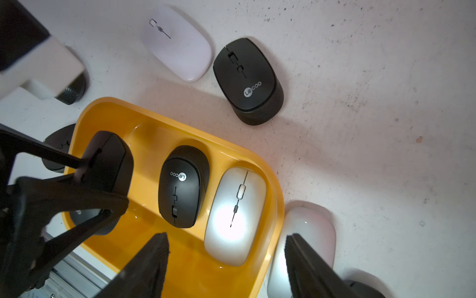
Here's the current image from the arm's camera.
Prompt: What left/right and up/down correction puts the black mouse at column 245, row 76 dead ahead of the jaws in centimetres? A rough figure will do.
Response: 1 centimetre right and 7 centimetres up

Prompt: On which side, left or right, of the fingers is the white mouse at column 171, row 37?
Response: left

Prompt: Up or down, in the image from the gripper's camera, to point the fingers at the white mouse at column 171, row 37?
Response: up

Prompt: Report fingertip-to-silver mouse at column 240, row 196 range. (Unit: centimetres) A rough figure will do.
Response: around 9 centimetres

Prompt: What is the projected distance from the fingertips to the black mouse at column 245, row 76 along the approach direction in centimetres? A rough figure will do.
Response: around 13 centimetres

